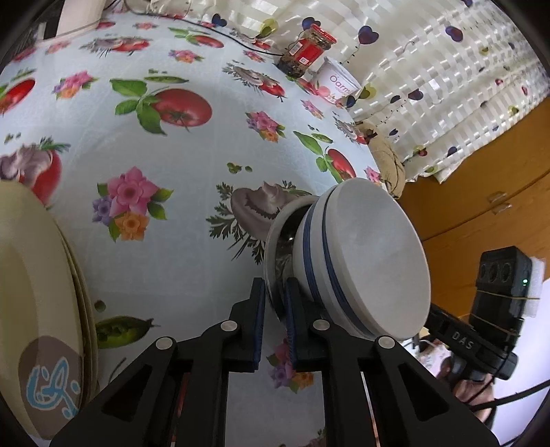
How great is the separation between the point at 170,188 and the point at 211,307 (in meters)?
0.091

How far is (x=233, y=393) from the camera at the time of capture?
112 millimetres

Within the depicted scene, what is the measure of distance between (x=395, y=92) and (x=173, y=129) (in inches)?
26.63

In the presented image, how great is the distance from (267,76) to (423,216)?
921mm

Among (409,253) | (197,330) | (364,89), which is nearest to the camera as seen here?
(197,330)

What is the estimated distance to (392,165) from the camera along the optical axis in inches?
24.38

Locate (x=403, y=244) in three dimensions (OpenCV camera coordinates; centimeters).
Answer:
(10.4, 1.1, 14.6)

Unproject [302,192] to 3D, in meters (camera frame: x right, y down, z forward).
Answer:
(0.031, -0.042, 0.227)

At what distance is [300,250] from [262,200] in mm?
90

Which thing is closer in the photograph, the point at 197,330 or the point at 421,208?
the point at 197,330

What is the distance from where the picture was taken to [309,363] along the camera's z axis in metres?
0.065

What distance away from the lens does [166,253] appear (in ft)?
0.414

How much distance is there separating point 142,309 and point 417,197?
110.4 centimetres

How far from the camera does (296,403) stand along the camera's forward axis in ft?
0.431

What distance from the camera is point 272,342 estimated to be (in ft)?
0.474

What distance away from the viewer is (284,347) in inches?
5.84

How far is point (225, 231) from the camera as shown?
15.8 centimetres

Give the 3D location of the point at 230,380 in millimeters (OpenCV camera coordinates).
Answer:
(-29, 102, 116)

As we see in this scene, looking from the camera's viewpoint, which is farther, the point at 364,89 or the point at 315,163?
the point at 364,89

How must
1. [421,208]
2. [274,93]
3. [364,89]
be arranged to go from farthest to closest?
[421,208]
[364,89]
[274,93]

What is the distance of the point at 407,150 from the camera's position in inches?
30.30

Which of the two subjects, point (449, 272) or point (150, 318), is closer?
point (150, 318)

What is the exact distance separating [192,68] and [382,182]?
0.389 metres
